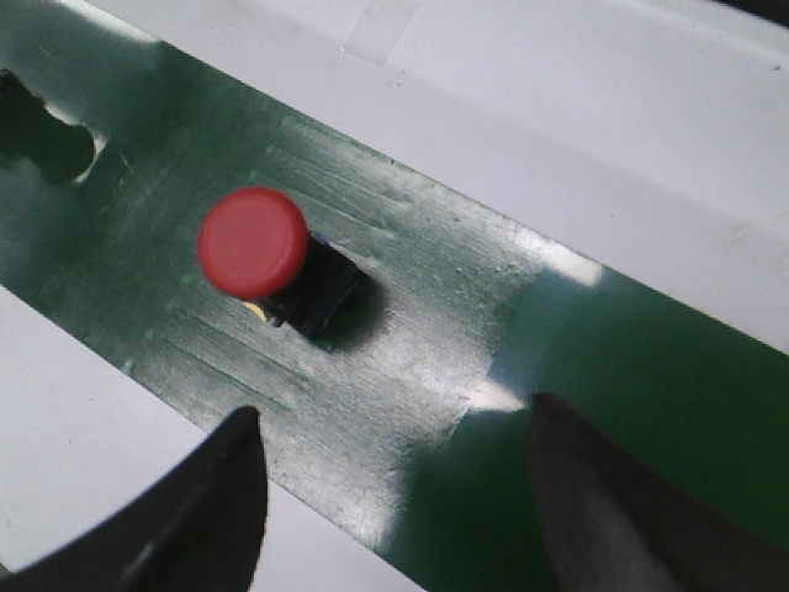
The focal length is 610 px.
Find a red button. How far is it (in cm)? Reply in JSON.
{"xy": [253, 239], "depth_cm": 19.7}
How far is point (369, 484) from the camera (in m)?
0.246
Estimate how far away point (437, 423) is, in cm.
24.7
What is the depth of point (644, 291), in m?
0.244
